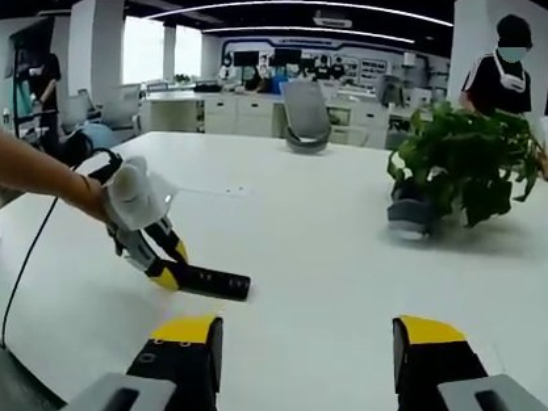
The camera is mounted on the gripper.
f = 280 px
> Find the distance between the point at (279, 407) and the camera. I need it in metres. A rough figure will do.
It's 0.23 metres away.
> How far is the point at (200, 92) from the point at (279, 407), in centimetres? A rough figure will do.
I get 389 centimetres.
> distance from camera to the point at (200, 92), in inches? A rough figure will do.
I'd say 139 inches.
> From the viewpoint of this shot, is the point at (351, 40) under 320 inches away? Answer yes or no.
yes
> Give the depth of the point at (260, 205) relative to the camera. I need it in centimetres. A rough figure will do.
Approximately 64 centimetres.
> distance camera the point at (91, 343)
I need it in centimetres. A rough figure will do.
I'd say 28 centimetres.
